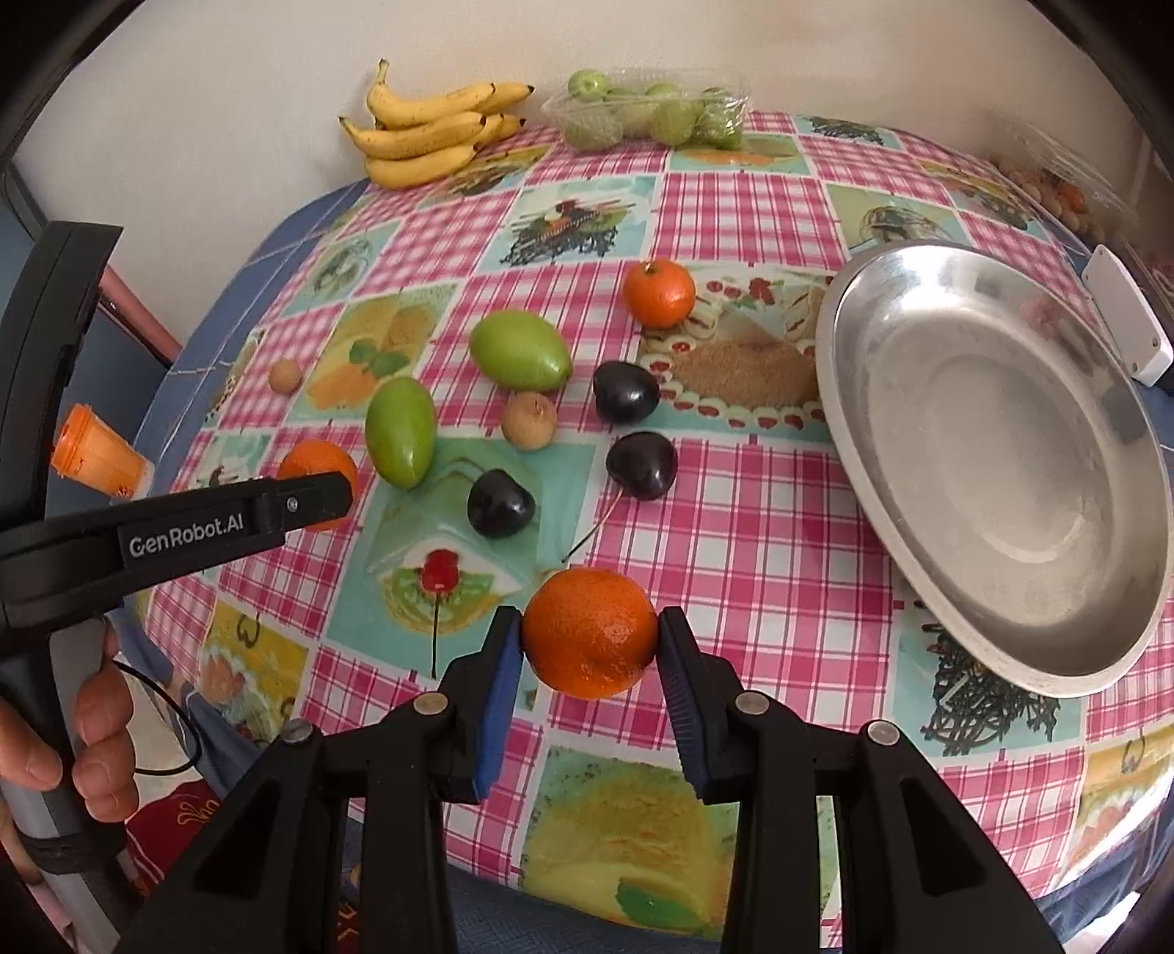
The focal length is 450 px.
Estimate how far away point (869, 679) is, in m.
0.128
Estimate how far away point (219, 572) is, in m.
0.227
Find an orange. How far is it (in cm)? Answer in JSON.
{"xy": [588, 624], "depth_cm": 10.5}
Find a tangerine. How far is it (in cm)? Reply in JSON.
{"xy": [658, 289], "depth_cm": 19.0}
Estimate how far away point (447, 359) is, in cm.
24.2
